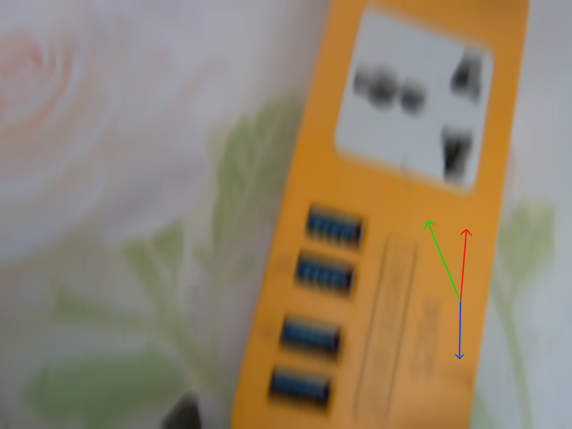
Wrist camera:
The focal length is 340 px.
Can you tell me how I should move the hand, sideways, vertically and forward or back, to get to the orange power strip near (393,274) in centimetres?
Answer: 1.7 cm right; 4.4 cm up; 0.2 cm forward
